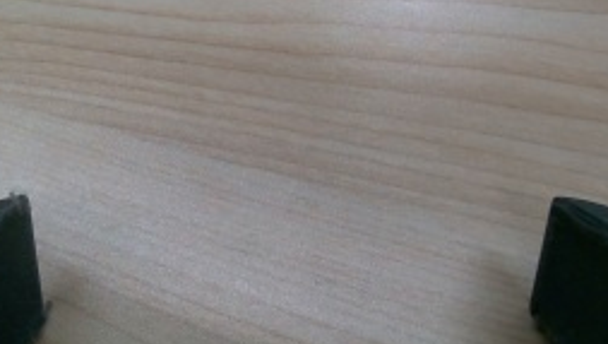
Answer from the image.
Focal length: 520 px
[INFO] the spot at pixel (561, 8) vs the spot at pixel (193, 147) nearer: the spot at pixel (193, 147)
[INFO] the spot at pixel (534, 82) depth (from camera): 5.0 inches
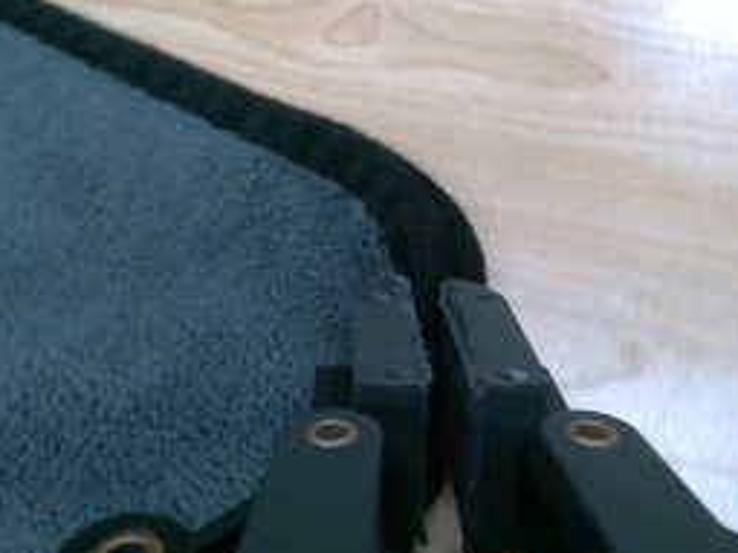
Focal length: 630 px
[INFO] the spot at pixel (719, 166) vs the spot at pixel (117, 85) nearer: the spot at pixel (719, 166)
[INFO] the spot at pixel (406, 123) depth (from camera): 5.4 inches
